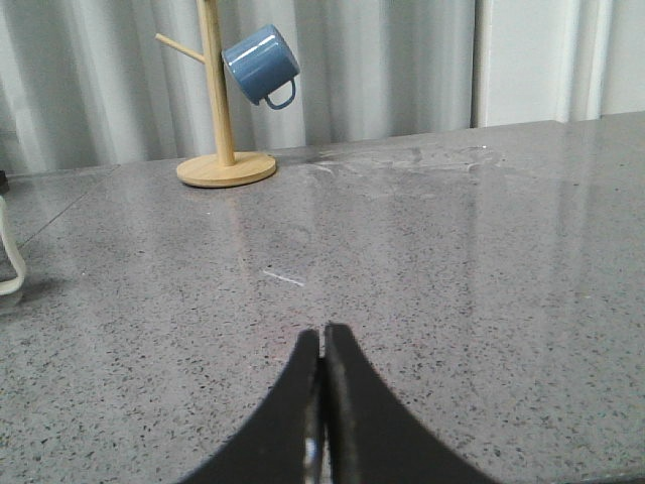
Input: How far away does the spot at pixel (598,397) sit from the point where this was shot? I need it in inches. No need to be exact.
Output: 9 inches.
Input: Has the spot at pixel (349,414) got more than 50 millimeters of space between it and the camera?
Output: Yes.
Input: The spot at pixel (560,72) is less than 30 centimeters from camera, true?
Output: No.
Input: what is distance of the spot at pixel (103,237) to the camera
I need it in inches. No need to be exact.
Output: 19 inches.
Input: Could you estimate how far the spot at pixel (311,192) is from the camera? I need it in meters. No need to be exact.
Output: 0.56 meters.
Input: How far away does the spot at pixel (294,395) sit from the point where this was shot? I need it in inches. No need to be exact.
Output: 3 inches.
